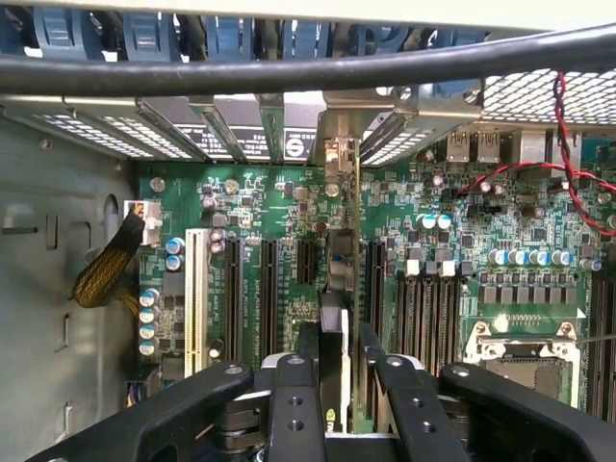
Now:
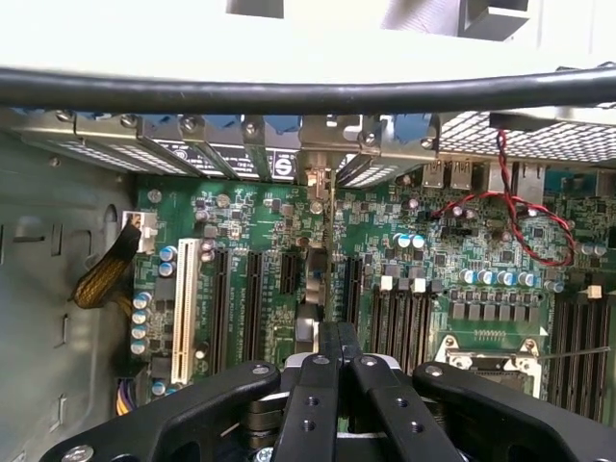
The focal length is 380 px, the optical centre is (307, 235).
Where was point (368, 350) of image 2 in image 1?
[394, 341]
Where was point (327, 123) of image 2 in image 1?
hidden
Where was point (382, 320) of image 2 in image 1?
[408, 307]
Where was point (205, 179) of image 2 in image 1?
[211, 164]
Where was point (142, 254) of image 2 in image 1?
[147, 247]
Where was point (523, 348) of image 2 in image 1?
[559, 333]
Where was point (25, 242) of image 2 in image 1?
[16, 233]
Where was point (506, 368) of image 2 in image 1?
[542, 354]
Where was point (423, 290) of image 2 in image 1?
[452, 273]
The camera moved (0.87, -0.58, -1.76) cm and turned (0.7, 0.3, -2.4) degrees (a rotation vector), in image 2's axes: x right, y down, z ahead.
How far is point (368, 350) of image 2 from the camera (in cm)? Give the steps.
In image 1: (394, 341)
Lens distortion: small
With the camera's turn undone = (394, 341) rotated by (-0.7, -0.3, 2.4) degrees = (388, 349)
Shift in x = 388 - 368 = 20 px
Pixels from centre = 388 - 307 = 81 px
Depth = (focal length · move right - pixels from centre · move ahead) / shift = (380 · 0.87 - 81 · (-1.76)) / 20 = (330.6 - (-142.56)) / 20 = 473.16 / 20 = 23.7 cm
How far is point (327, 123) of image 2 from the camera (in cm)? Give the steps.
In image 1: hidden, so can't triangulate
Depth by eye ≈ 12.7 cm
